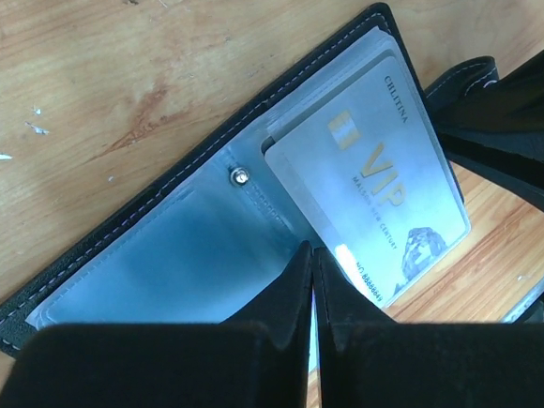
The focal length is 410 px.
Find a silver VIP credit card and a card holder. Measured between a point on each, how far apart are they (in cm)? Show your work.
Silver VIP credit card: at (358, 166), depth: about 13.8 cm
Card holder: at (192, 248), depth: about 12.9 cm
Offset across the image: about 6.0 cm
Depth offset = 13.8 - 12.9 = 0.9 cm
Distance = sqrt(offset across the image^2 + depth offset^2) = sqrt(6.0^2 + 0.9^2) = 6.1 cm
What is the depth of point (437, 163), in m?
0.15
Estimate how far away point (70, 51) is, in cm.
10.1
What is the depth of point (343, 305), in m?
0.09
